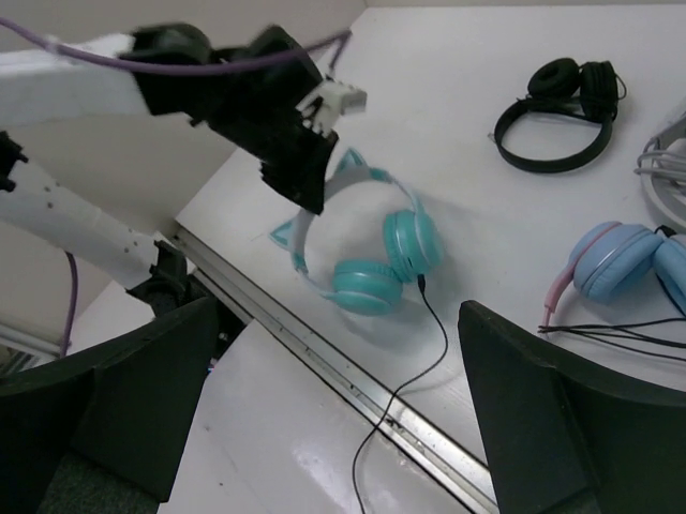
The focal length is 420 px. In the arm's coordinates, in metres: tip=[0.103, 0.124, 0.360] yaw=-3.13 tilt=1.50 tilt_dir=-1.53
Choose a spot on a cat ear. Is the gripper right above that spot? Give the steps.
Cat ear: pixel (354, 160)
Going straight down, the gripper lands at: (508, 461)
Offset right in the image ≈ -0.110 m
Offset up in the image ≈ 0.365 m
Image right, in the arm's axes = (cos(yaw), sin(yaw)) = (cos(-3.13), sin(-3.13)) = (-1.000, -0.012)
Image up, in the arm's axes = (-sin(yaw), cos(yaw)) = (0.012, -1.000)
Move = offset right × image right + offset up × image up = -0.110 × (-1.000, -0.012) + 0.365 × (0.012, -1.000) = (0.114, -0.364) m
New position = tip + move = (0.103, 0.124) + (0.114, -0.364) = (0.217, -0.240) m
Length of the move = √(0.114² + (-0.364)²) = 0.381 m
Lined up (within 0.02 m)? 0.381 ≥ 0.02, so no
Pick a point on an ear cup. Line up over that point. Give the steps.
Ear cup: pixel (368, 286)
Going straight down, the gripper lands at: (508, 461)
Offset right in the image ≈ -0.099 m
Offset up in the image ≈ 0.169 m
Image right, in the arm's axes = (cos(yaw), sin(yaw)) = (cos(-3.13), sin(-3.13)) = (-1.000, -0.012)
Image up, in the arm's axes = (-sin(yaw), cos(yaw)) = (0.012, -1.000)
Move = offset right × image right + offset up × image up = -0.099 × (-1.000, -0.012) + 0.169 × (0.012, -1.000) = (0.101, -0.168) m
New position = tip + move = (0.103, 0.124) + (0.101, -0.168) = (0.204, -0.044) m
Length of the move = √(0.101² + (-0.168)²) = 0.196 m
Lined up before the move (within 0.02 m)? 0.196 ≥ 0.02, so no
